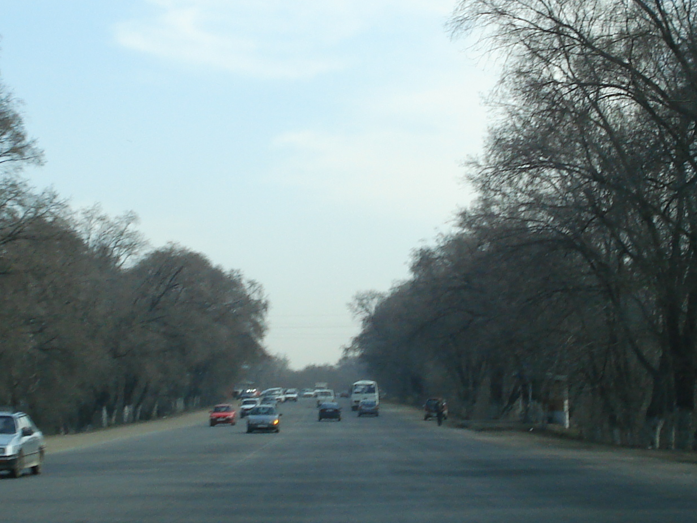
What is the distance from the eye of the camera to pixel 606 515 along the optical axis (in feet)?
63.9

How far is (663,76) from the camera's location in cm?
3852

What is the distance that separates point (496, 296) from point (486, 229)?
33.4 feet

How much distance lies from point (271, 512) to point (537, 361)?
47.5m

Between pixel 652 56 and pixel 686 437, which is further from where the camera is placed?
pixel 686 437

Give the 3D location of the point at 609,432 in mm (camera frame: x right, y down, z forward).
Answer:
(12519, 8178, 67842)

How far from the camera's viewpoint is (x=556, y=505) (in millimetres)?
21372

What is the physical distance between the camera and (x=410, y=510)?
20829mm

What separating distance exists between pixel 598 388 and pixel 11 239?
29.6 meters

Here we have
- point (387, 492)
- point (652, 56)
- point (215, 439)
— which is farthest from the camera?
point (215, 439)

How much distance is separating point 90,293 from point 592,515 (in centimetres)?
5939

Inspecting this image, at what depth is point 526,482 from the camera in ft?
90.1

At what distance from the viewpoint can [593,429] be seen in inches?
2913

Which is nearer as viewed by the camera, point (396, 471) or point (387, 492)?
point (387, 492)

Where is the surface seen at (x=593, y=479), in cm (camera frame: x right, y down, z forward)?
(487, 433, 2821)

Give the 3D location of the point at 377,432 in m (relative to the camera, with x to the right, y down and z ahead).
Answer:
(1.38, 7.95, 66.24)

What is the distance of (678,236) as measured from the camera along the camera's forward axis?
41.0m

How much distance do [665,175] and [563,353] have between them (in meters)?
27.3

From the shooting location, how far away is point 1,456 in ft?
104

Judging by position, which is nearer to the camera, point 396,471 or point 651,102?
point 396,471

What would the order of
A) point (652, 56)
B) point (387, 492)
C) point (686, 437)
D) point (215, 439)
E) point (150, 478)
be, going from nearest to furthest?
point (387, 492) → point (150, 478) → point (652, 56) → point (686, 437) → point (215, 439)

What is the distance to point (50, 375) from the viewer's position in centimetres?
7151

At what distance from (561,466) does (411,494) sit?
1069 cm
